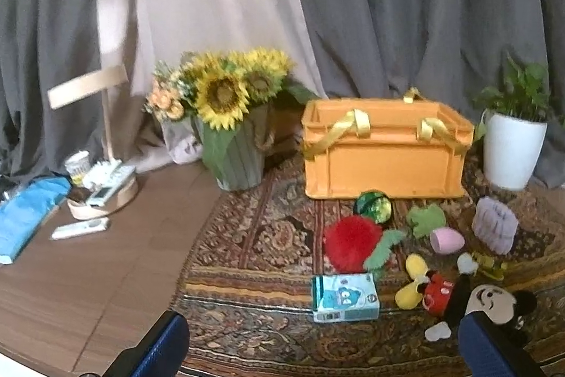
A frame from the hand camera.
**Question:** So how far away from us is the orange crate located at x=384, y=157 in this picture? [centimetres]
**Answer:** 54.1 centimetres.

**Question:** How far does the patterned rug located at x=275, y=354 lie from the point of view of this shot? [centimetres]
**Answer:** 31.8 centimetres.

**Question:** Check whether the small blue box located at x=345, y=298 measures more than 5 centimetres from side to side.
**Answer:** Yes.

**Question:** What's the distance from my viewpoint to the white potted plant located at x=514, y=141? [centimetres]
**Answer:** 55.5 centimetres.

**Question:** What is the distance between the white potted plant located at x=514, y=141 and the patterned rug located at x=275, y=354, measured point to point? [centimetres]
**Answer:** 57.0 centimetres.

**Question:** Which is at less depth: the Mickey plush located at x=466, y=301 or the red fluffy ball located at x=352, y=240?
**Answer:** The Mickey plush.

